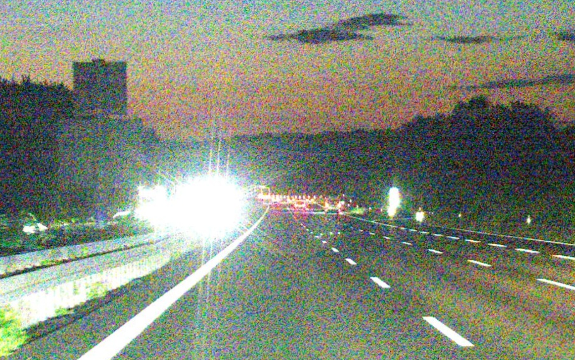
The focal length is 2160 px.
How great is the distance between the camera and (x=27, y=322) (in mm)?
24188

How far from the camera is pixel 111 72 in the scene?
57155 millimetres

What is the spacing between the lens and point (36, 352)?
22417 mm

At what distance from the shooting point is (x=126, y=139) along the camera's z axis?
57119 mm

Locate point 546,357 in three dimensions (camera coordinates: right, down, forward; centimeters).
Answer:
(269, 183, 2232)

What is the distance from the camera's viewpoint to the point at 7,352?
21.0m

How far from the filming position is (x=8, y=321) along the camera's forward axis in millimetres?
23867

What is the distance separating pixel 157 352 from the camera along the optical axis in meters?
22.6

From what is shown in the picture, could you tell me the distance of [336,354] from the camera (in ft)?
74.5

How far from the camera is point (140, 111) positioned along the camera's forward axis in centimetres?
5720
